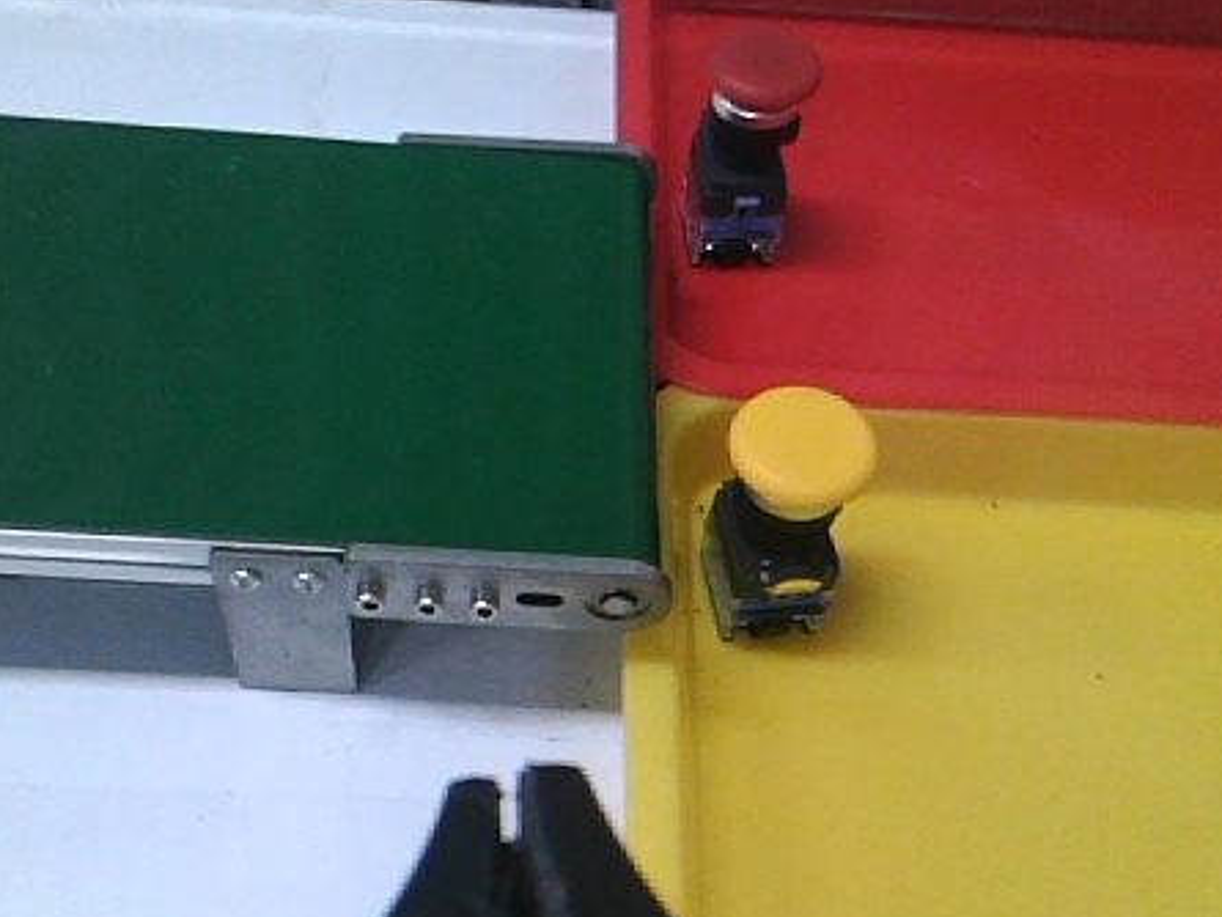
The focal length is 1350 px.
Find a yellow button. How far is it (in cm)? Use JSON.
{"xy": [800, 443], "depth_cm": 34.2}
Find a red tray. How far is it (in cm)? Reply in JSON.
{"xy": [1094, 168], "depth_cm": 52.1}
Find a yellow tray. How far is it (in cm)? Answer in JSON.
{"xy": [1031, 841], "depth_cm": 36.1}
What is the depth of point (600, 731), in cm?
37.9
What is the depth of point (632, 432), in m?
0.354
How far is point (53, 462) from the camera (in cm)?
33.9
